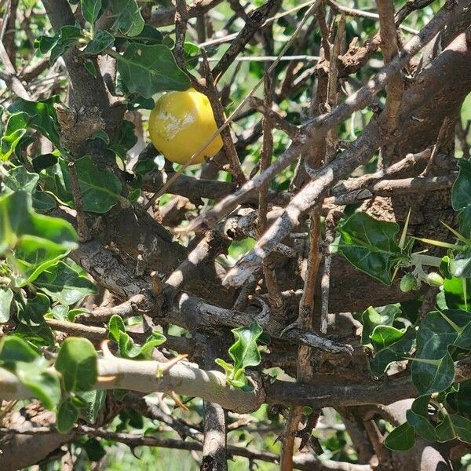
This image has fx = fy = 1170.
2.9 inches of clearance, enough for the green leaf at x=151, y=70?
Yes.
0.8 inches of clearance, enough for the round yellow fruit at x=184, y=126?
No.
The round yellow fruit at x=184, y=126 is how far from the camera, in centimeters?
72.0
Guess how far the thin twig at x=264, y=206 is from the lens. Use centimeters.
63.2
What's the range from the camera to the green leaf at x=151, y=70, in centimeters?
67.6
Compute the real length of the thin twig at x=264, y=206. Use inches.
5.3
